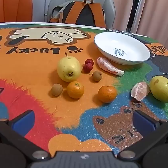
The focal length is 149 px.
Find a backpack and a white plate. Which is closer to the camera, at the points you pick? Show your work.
Backpack: pixel (79, 12), depth: about 90.0 cm
White plate: pixel (106, 43), depth: about 54.5 cm
Depths: 54.5 < 90.0
Answer: white plate
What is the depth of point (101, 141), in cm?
26.6
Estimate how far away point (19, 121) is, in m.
0.11
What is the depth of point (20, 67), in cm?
40.0
